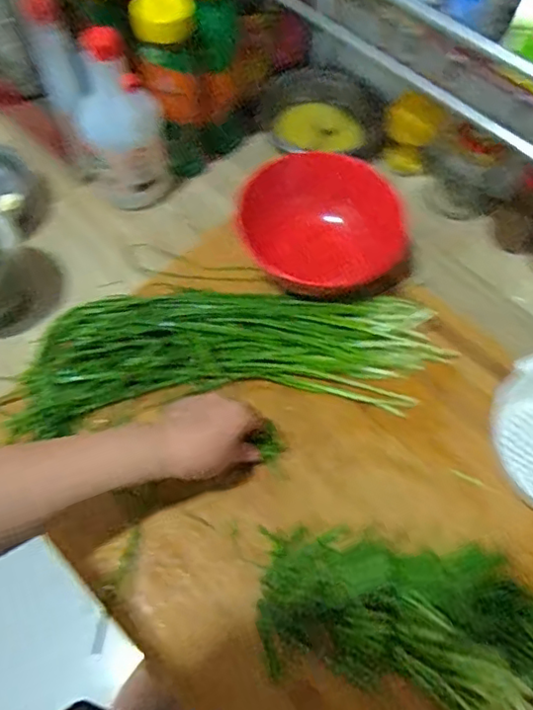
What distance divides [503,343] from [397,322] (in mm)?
138

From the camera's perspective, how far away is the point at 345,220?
66.5 cm

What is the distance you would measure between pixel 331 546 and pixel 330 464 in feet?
0.242

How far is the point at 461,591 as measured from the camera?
0.516 m

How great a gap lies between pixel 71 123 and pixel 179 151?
130 mm

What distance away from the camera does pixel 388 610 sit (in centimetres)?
51.0

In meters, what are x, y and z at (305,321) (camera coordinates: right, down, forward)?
(0.040, -0.036, 0.607)

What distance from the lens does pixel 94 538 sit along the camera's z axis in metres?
0.555

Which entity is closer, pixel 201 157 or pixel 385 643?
pixel 385 643

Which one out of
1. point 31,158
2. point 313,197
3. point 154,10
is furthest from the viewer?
point 31,158

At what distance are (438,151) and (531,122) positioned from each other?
0.144m

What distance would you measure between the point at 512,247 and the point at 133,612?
57.4cm

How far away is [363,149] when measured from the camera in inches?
29.39

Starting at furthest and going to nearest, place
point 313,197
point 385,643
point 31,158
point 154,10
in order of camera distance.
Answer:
point 31,158 > point 313,197 > point 154,10 > point 385,643

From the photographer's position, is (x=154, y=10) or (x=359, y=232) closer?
(x=154, y=10)

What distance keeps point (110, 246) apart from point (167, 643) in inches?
17.01

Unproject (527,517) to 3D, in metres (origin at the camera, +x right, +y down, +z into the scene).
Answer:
(0.238, 0.145, 0.558)

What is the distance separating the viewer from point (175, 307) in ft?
1.995

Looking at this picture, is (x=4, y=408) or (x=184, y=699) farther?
(x=4, y=408)

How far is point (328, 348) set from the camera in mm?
609

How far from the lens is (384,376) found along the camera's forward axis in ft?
1.998

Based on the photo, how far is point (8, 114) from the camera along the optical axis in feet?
2.639

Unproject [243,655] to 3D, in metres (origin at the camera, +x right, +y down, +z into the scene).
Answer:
(-0.018, 0.238, 0.513)
